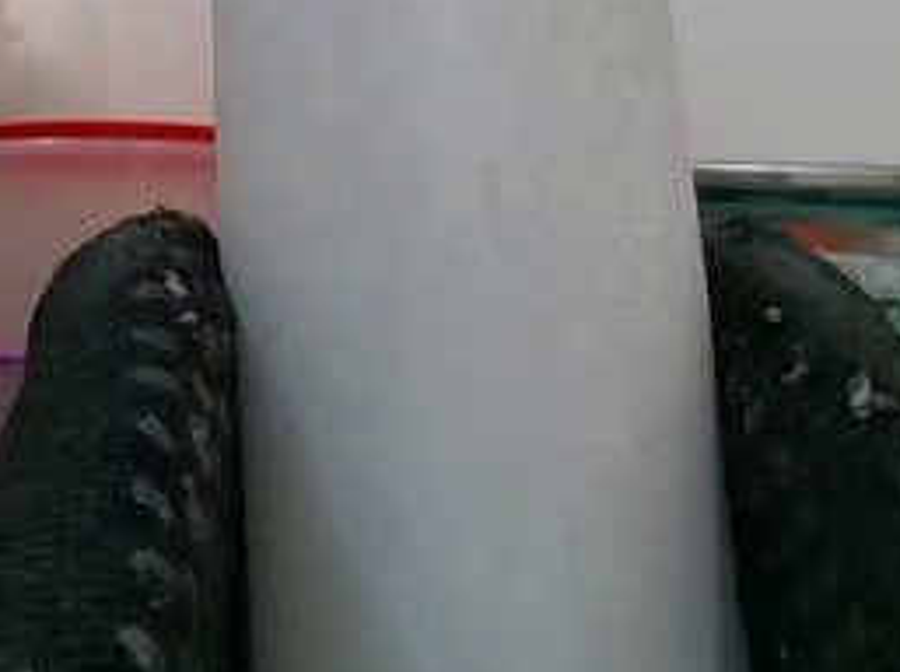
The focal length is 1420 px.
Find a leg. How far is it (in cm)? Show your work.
Pixel: (453, 246)
Opposite edges: (227, 219), (692, 202)
Apparent span = sqrt((692 - 227)^2 + (219 - 202)^2) = 465 px
Physical span ≈ 2.8 cm
Distance = focal length * physical span / apparent span = 1420 * 2.8 / 465 = 8.6 cm
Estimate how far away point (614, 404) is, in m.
0.078
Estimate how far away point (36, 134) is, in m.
0.738
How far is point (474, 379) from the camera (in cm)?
7.7
